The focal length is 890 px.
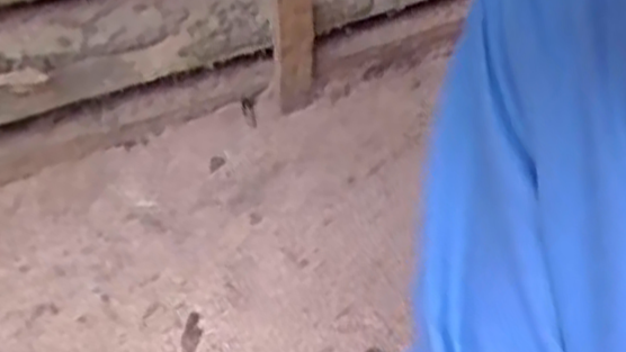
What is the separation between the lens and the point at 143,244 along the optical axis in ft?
3.329

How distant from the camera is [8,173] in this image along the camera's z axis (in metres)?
1.026

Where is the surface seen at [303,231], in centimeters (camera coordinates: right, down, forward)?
(-1.1, 6.6, 107.5)

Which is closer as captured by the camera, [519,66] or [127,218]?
[519,66]

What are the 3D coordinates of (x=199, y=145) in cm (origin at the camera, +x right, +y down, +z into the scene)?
(-14.2, -3.8, 112.4)

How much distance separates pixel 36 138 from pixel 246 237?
0.888 ft

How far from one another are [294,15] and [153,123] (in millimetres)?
223

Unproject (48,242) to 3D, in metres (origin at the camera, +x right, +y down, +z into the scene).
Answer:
(-0.296, 0.074, 1.011)

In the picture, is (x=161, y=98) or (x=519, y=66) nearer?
(x=519, y=66)

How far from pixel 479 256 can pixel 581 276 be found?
4.9 cm

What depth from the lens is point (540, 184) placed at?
1.005 feet

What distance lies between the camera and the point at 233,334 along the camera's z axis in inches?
37.63

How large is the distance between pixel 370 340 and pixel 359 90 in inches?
15.43

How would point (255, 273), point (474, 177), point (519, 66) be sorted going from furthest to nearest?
point (255, 273), point (474, 177), point (519, 66)

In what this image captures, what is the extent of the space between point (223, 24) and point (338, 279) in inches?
13.58

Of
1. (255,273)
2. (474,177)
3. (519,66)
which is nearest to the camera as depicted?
(519,66)

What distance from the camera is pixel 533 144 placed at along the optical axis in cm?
30.6

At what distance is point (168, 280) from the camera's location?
98.5 centimetres

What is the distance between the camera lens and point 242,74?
1.131 meters

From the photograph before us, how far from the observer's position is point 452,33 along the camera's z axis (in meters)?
1.359

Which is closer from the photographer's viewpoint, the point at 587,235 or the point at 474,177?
the point at 587,235

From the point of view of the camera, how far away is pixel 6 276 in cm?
97.9

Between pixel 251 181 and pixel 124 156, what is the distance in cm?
15.9
